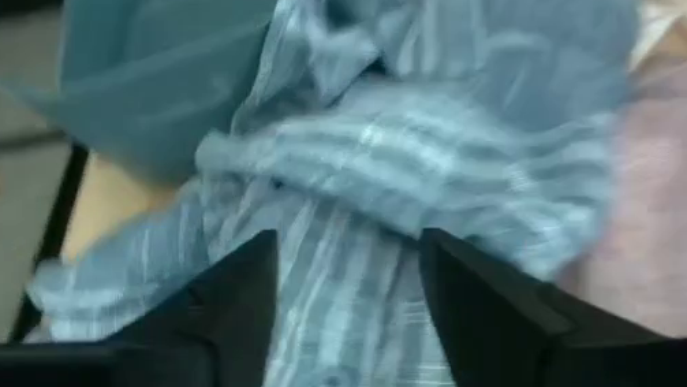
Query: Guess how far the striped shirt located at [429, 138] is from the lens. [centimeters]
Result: 18.0 cm.
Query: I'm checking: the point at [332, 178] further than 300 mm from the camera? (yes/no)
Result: No.
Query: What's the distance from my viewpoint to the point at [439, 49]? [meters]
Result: 0.205 m.
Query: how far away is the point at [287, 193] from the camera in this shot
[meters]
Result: 0.201 m.
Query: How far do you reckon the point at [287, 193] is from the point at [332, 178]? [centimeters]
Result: 2.9 cm.
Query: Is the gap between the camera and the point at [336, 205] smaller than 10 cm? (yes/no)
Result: No.
